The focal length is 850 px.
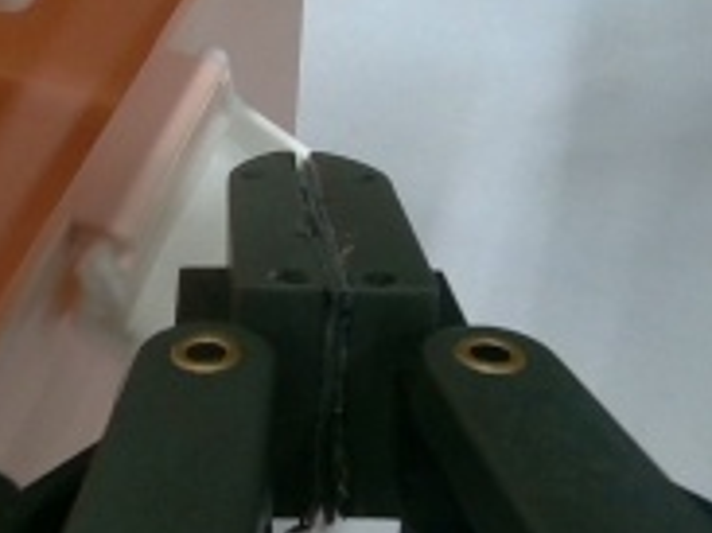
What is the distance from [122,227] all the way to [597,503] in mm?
57

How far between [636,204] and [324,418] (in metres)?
0.211

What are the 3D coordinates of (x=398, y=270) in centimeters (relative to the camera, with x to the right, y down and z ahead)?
(0.4, 0.0, 8.6)

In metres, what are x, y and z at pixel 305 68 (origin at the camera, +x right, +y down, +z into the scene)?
(-0.018, -0.068, 0.290)

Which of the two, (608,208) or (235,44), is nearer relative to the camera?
(235,44)

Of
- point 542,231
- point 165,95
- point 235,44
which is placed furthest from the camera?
point 542,231

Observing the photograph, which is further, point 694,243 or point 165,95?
point 694,243

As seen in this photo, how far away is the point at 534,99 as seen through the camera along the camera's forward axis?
0.956ft

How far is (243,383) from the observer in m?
0.071

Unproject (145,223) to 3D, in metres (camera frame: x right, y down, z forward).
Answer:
(-0.024, -0.005, 0.095)

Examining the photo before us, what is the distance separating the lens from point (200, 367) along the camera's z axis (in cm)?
7.4

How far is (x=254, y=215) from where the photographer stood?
0.315ft

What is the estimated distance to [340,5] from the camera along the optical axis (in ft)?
1.010

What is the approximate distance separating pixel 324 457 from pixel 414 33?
0.799ft

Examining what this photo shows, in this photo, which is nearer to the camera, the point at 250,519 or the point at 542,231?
the point at 250,519

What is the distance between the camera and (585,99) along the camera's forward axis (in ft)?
0.962

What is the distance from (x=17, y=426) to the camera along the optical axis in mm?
91

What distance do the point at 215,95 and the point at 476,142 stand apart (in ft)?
0.608

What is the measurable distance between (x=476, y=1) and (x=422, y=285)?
254mm

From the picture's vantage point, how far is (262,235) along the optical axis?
0.300 ft

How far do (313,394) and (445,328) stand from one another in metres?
0.014

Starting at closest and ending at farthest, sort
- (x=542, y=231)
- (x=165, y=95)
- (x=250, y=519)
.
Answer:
(x=250, y=519)
(x=165, y=95)
(x=542, y=231)

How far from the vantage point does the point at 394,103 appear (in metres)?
0.286
